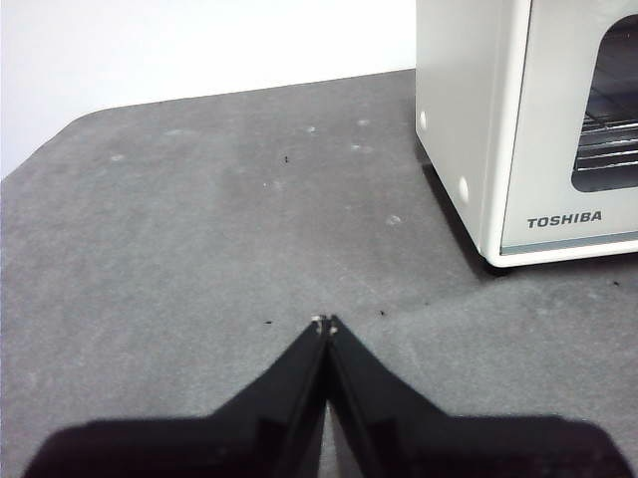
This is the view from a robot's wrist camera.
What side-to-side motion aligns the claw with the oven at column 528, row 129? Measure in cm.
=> right: 9.5 cm
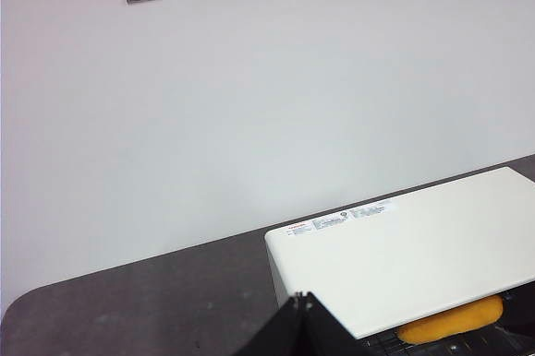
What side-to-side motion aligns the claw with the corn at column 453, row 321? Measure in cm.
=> right: 14.4 cm
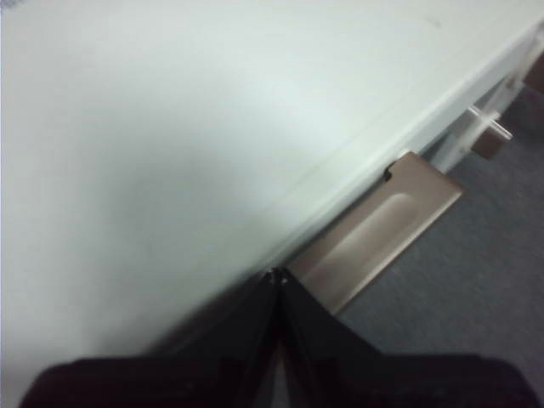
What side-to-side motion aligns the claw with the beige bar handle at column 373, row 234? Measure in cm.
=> right: 3.1 cm
